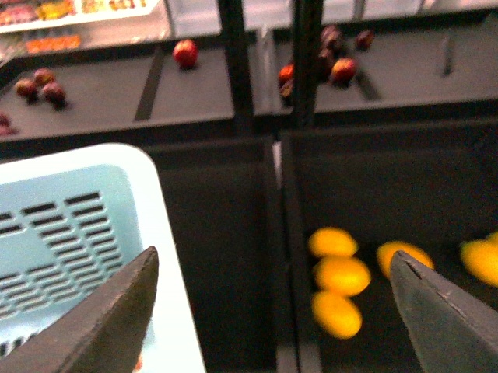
Operator: How far is it from the fingertips to the basket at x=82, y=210 in cm? Digits only.
Robot: 19.4
